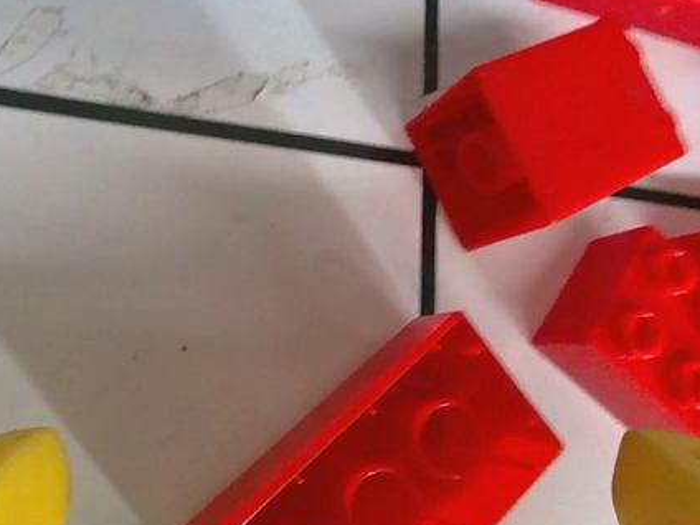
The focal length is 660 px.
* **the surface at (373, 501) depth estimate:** 4.5 in
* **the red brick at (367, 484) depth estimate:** 4.5 in
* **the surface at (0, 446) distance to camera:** 3.3 in
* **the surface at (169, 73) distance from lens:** 5.1 in
